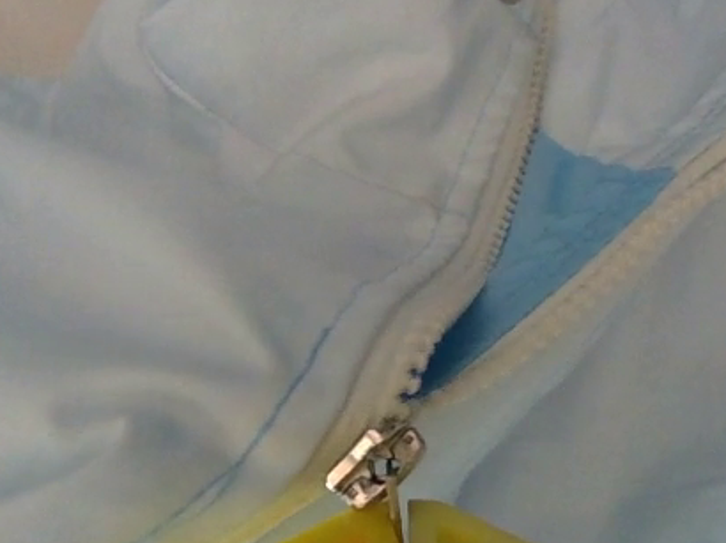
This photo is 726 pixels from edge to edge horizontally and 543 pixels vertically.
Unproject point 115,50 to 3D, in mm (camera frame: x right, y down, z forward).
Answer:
(-83, -74, 239)

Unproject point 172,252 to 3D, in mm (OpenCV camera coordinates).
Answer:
(-53, -5, 197)

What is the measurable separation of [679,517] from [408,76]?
15.2 cm

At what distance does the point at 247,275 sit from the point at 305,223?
0.89 inches

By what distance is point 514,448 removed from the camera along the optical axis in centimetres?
19.4

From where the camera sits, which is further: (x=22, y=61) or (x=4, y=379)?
(x=22, y=61)

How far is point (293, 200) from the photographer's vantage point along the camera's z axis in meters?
0.204

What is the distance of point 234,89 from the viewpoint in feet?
0.718

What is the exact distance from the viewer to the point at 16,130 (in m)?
0.234

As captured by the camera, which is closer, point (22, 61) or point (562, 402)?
point (562, 402)

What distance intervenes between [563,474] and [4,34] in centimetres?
26.0

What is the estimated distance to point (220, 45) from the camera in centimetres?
22.2

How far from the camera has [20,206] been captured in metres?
0.220

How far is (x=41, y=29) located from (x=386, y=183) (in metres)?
0.164

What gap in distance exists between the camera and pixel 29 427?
7.35 inches

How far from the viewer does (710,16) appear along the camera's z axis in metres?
0.209

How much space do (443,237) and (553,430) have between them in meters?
0.066

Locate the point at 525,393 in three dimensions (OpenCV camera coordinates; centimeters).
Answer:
(4.6, 3.4, 19.3)

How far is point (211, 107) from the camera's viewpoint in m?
0.221
